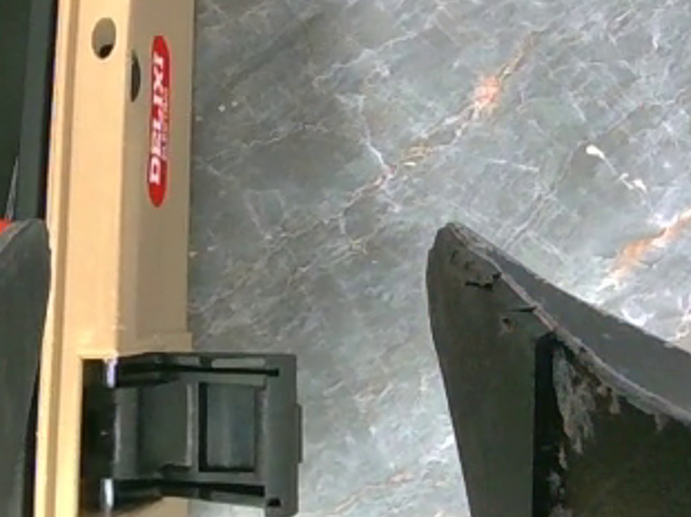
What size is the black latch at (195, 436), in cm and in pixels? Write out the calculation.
Actual size ≈ 6.9 cm
Opposite edges: (83, 436), (299, 436)
Size in the image = 299 - 83 = 216 px
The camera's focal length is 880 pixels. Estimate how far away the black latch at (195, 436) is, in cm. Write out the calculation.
Depth = focal length × actual size / size in the image = 880 × 6.9 / 216 = 28.1 cm
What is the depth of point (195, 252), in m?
0.451
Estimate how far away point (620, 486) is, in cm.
7.4
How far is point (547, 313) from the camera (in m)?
0.101
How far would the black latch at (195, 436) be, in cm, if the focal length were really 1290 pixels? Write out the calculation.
Depth = focal length × actual size / size in the image = 1290 × 6.9 / 216 = 41.2 cm
